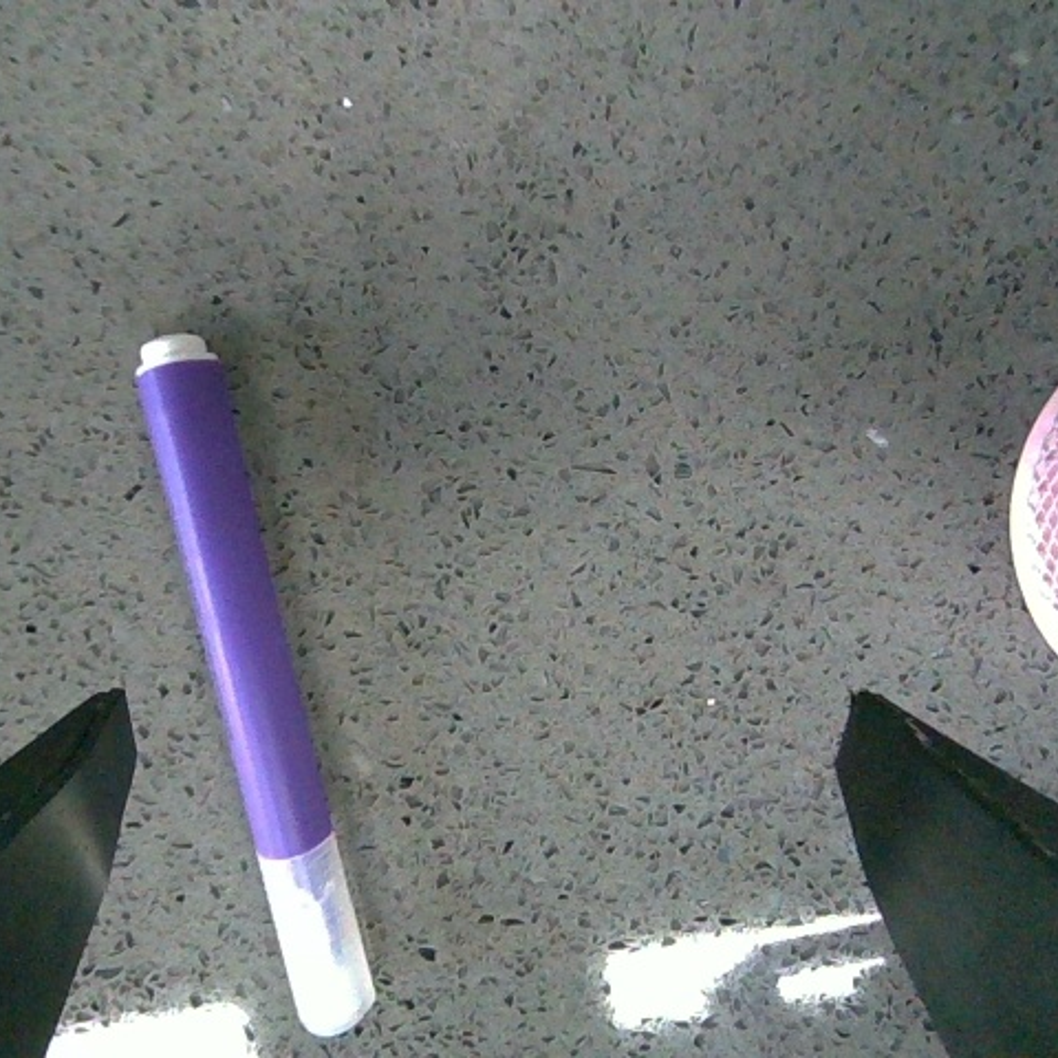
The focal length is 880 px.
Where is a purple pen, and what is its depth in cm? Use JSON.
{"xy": [181, 380], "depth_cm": 15.9}
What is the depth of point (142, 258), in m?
0.170
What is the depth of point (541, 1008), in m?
0.176
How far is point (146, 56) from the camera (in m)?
0.169
